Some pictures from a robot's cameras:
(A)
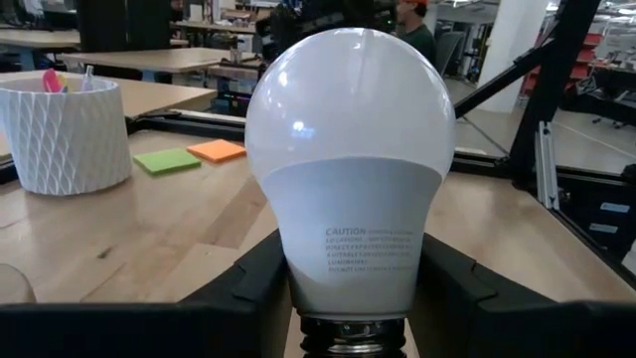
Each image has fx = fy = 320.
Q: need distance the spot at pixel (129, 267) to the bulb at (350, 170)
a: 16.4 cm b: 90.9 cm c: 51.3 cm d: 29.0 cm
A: d: 29.0 cm
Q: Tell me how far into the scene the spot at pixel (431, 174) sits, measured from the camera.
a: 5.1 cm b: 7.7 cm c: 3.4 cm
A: b: 7.7 cm
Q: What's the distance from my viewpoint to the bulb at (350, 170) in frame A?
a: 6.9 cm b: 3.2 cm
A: a: 6.9 cm
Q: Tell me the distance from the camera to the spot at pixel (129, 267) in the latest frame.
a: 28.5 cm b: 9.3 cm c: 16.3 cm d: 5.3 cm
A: a: 28.5 cm
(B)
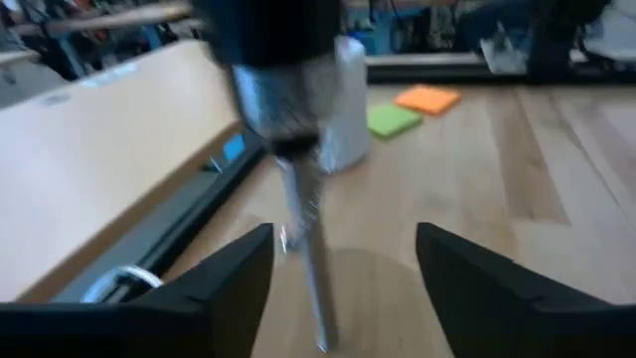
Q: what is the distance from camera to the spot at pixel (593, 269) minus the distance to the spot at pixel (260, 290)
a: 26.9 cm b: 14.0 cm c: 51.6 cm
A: b: 14.0 cm
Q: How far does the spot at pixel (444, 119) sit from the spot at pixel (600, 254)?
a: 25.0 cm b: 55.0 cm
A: a: 25.0 cm
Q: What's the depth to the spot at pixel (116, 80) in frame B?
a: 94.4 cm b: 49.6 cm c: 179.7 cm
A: a: 94.4 cm
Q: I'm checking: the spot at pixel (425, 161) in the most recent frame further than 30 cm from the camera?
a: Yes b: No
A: a: Yes
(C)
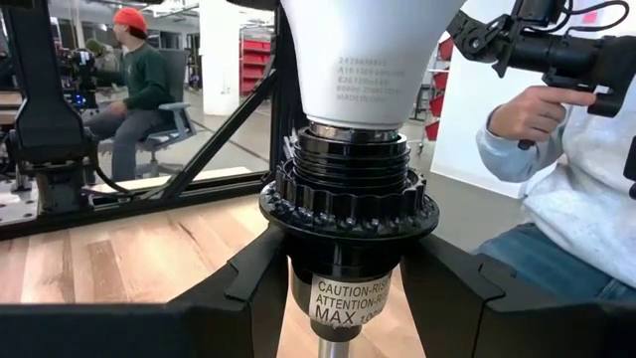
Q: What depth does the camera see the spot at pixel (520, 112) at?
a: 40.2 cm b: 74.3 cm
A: a: 40.2 cm
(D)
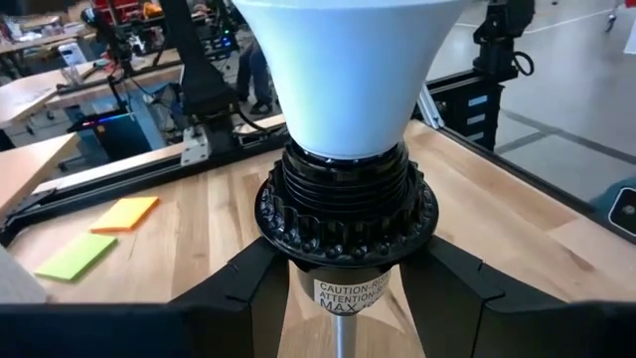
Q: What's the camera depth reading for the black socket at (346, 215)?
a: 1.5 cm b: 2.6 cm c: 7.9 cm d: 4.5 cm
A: c: 7.9 cm
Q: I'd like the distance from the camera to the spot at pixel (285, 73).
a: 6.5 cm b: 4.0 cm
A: a: 6.5 cm
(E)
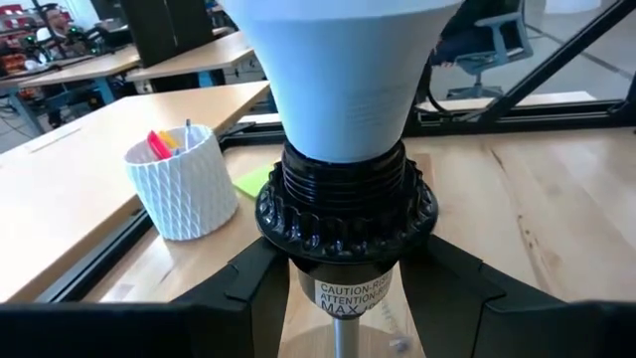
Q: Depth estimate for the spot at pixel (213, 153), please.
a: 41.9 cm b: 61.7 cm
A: a: 41.9 cm
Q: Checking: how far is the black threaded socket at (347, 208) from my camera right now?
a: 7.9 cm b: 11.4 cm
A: a: 7.9 cm
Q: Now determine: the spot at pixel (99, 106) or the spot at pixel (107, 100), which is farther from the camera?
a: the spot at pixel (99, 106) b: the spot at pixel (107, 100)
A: a: the spot at pixel (99, 106)
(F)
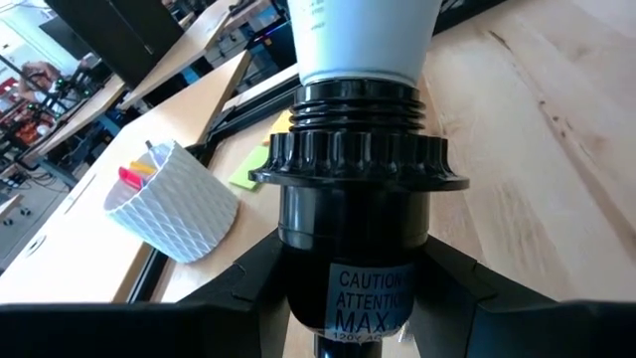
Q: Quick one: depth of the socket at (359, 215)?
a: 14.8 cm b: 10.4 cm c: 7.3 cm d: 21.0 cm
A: c: 7.3 cm
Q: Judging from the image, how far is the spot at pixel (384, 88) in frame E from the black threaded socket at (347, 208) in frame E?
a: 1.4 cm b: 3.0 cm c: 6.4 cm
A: b: 3.0 cm
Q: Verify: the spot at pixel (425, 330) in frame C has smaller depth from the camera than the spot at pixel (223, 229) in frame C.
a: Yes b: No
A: a: Yes
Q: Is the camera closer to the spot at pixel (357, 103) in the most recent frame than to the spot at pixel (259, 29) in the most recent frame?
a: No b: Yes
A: b: Yes
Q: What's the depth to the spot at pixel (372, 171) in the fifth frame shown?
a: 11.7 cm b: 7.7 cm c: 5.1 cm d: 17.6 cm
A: b: 7.7 cm
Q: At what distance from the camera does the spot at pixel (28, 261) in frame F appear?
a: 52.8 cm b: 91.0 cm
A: b: 91.0 cm
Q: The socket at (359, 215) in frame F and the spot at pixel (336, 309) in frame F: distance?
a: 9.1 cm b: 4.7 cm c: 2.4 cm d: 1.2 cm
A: c: 2.4 cm
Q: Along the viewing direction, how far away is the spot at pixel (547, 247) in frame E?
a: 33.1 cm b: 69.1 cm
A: a: 33.1 cm
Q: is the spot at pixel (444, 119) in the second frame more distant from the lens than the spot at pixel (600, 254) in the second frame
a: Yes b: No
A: a: Yes
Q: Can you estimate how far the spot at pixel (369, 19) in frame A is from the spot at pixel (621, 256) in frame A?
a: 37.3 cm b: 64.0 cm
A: b: 64.0 cm
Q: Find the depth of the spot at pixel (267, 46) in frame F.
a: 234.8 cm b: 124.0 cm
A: a: 234.8 cm
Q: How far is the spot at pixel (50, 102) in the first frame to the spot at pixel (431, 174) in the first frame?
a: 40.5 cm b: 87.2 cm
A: a: 40.5 cm
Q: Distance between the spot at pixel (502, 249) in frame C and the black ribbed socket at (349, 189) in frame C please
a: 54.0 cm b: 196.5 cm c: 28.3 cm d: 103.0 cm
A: a: 54.0 cm
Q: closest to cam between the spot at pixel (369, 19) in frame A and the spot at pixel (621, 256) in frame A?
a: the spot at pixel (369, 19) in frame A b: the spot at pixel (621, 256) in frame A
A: a: the spot at pixel (369, 19) in frame A
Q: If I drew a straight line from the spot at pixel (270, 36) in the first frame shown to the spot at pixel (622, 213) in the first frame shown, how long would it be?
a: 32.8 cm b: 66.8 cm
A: b: 66.8 cm
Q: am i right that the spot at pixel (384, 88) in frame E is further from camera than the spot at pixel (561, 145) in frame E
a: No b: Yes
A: a: No
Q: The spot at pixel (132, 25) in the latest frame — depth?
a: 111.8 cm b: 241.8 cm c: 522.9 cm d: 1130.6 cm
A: b: 241.8 cm
